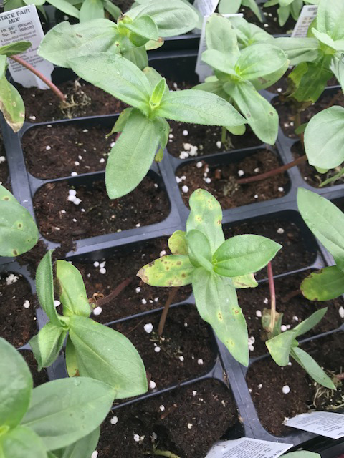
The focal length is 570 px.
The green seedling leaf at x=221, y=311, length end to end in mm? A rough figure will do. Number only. 48
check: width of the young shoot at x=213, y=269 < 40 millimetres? no
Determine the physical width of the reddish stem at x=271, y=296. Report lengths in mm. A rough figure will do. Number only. 3
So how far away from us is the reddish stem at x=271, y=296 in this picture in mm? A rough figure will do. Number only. 317
